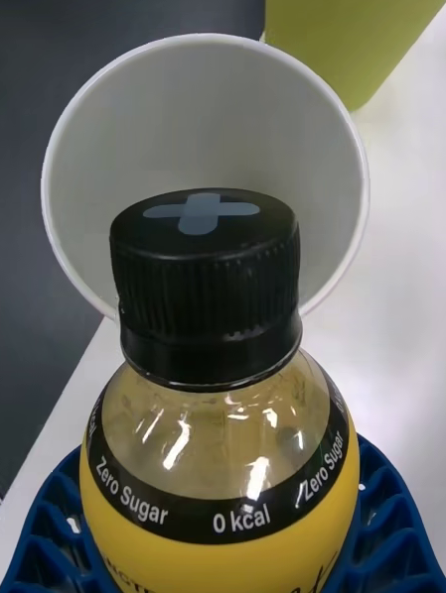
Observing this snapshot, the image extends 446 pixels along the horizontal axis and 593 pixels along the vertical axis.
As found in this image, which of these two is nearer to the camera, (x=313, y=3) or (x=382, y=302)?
(x=313, y=3)

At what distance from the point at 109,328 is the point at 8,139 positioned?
1.223 metres

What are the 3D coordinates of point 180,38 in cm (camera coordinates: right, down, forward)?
(-2.9, -17.4, 26.1)

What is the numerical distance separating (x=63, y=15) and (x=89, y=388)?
153.6 cm

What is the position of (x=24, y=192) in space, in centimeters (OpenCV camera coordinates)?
(-66.8, -34.9, 131.2)

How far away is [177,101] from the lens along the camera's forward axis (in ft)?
1.013

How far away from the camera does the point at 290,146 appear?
12.57 inches

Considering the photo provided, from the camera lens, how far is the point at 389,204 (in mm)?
485

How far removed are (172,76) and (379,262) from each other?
1.051 ft

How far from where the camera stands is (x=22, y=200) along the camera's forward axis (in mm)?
1308

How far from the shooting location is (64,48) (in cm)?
138.5

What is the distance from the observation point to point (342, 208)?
26.8 cm

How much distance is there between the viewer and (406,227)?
1.578 ft

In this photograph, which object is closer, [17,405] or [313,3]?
[313,3]

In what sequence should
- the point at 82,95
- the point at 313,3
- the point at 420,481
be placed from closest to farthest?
1. the point at 82,95
2. the point at 313,3
3. the point at 420,481

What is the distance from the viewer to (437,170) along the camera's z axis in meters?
0.492

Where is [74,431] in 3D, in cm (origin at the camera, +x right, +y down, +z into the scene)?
(-16.6, 15.2, 43.4)

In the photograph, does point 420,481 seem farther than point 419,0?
Yes

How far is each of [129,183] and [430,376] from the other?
0.397 meters

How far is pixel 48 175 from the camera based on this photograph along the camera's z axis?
0.242 metres

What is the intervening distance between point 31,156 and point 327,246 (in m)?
1.357

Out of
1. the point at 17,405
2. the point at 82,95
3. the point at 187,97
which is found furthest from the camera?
the point at 17,405

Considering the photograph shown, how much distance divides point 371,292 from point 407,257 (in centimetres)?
6.4
